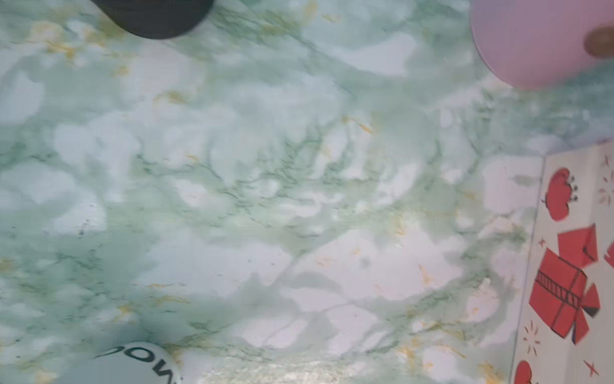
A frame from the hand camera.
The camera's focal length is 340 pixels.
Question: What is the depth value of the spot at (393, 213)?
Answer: I'd say 10.2 inches.

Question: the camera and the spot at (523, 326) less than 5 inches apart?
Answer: No.

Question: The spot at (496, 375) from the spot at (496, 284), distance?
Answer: roughly 2.9 inches

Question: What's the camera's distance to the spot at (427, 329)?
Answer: 10.1 inches.

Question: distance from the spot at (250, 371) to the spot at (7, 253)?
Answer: Somewhere around 7.5 inches.

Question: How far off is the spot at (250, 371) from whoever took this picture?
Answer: I'd say 10.2 inches.

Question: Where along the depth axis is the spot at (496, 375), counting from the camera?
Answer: I'd say 10.0 inches.

